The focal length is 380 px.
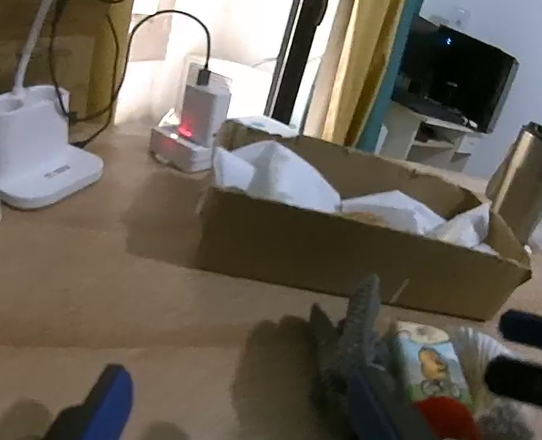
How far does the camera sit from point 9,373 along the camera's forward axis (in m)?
0.144

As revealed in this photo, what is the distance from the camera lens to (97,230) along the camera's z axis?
260 mm

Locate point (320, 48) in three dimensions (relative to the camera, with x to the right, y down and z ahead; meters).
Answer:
(0.185, -0.618, 1.269)

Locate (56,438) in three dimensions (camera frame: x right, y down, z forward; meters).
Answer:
(-0.049, 0.049, 0.067)

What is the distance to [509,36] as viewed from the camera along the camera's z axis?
165.8cm

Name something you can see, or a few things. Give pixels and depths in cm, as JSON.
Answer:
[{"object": "cardboard box", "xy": [339, 248], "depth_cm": 23.8}, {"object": "power strip", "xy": [187, 147], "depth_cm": 36.6}, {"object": "steel tumbler", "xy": [527, 172], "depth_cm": 41.5}]

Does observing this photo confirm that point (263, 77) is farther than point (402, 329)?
Yes

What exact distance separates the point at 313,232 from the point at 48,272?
0.551ft

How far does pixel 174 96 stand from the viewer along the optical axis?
2524 mm

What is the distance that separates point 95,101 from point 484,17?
2175 millimetres

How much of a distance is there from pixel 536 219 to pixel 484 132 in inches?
61.06

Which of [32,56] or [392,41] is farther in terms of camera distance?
[392,41]

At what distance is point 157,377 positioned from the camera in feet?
0.569

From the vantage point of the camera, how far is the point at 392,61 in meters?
1.105

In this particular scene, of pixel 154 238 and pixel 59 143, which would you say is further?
pixel 59 143

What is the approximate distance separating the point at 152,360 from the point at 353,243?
138 mm

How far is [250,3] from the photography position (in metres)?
1.592

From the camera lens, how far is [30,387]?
0.143 m
